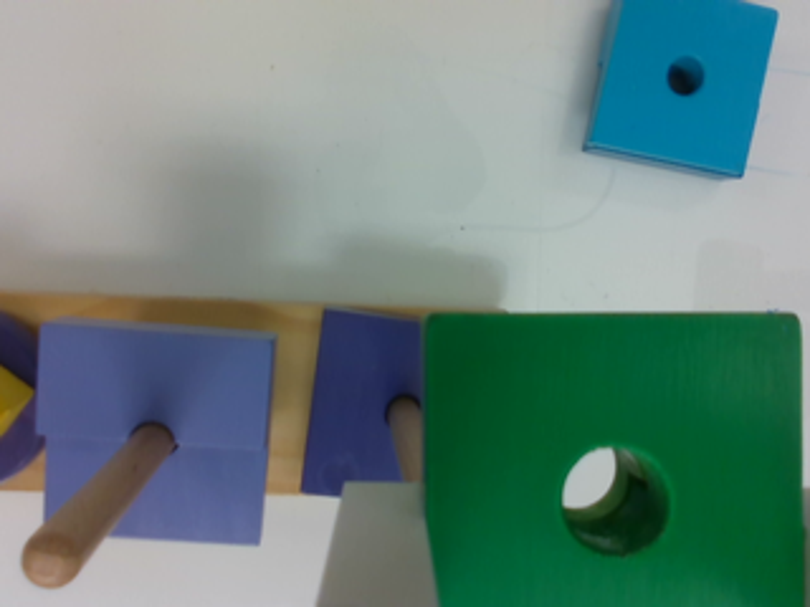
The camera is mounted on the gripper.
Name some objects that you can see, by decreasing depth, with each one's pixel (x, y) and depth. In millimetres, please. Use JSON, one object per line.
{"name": "dark blue block", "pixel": [679, 84], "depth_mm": 346}
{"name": "wooden peg board", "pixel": [297, 327], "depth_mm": 335}
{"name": "purple square block", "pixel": [365, 360], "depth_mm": 323}
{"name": "dark blue block", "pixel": [18, 446], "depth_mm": 314}
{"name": "yellow block", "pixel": [13, 395], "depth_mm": 299}
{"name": "purple square block", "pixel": [97, 380], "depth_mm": 263}

